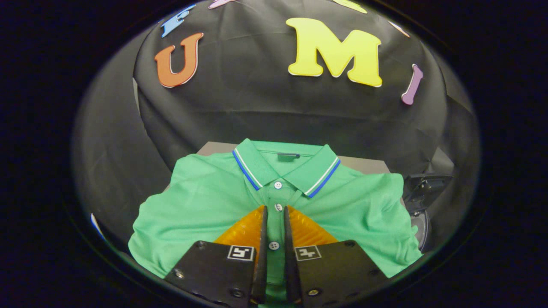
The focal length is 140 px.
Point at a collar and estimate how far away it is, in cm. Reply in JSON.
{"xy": [309, 176], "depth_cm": 15.7}
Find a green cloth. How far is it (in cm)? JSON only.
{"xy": [223, 184], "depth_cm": 15.7}
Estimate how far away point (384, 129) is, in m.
0.477
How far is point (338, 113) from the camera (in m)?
0.462
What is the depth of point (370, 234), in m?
0.095
